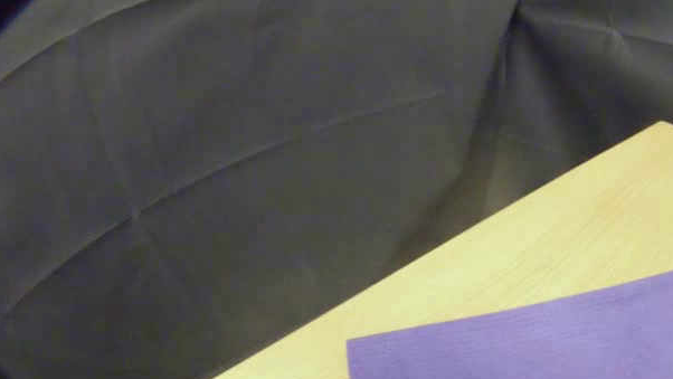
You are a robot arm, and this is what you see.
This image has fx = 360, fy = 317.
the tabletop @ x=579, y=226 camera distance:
25.7 cm
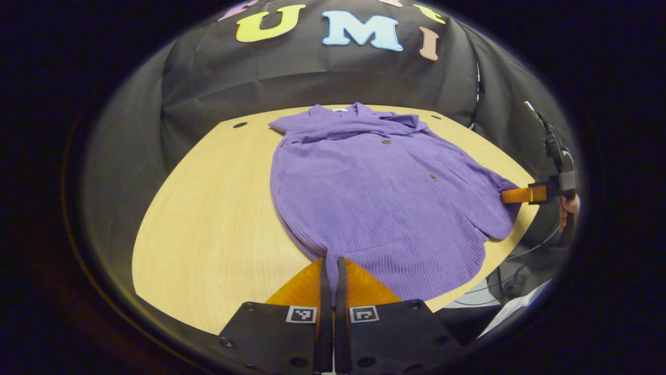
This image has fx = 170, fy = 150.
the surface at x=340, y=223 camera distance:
20.4 cm
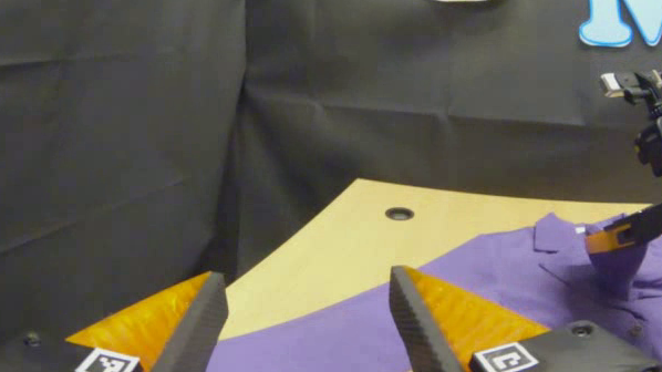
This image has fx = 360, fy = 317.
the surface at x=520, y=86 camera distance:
70.7 cm
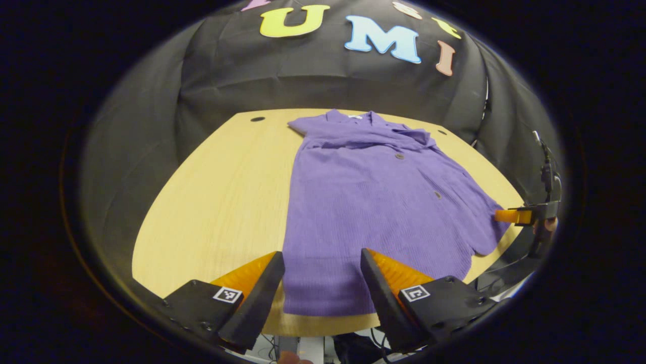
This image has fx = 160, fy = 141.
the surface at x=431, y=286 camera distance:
6.3 cm
